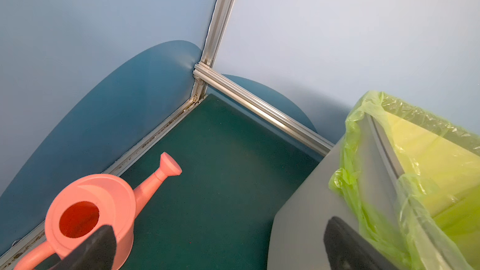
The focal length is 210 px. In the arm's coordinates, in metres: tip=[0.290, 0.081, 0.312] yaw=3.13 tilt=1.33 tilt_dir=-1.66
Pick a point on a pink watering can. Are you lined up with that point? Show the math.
Pink watering can: pixel (91, 212)
Spot straight below the gripper: below the image
Gap right in the image ≈ -0.095 m
Gap up in the image ≈ 0.084 m
Image right, in the arm's axes = (cos(yaw), sin(yaw)) = (cos(3.13), sin(3.13)) = (-1.000, 0.012)
Image up, in the arm's axes = (-sin(yaw), cos(yaw)) = (-0.012, -1.000)
Move = gap right · image right + gap up · image up = -0.095 · (-1.000, 0.012) + 0.084 · (-0.012, -1.000) = (0.094, -0.085) m
Target = tip + move = (0.290, 0.081) + (0.094, -0.085) = (0.384, -0.004) m
Length of the move = √(0.094² + (-0.085)²) = 0.127 m
Lined up (within 0.02 m)? 0.127 ≥ 0.02, so no
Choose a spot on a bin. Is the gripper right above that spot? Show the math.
Bin: pixel (309, 212)
Spot straight below the gripper: below the image
Gap right in the image ≈ 0.186 m
Gap up in the image ≈ 0.093 m
Image right, in the arm's axes = (cos(yaw), sin(yaw)) = (cos(3.13), sin(3.13)) = (-1.000, 0.012)
Image up, in the arm's axes = (-sin(yaw), cos(yaw)) = (-0.012, -1.000)
Move = gap right · image right + gap up · image up = 0.186 · (-1.000, 0.012) + 0.093 · (-0.012, -1.000) = (-0.187, -0.091) m
Target = tip + move = (0.290, 0.081) + (-0.187, -0.091) = (0.103, -0.010) m
Length of the move = √((-0.187)² + (-0.091)²) = 0.208 m
Lined up (within 0.02 m)? 0.208 ≥ 0.02, so no
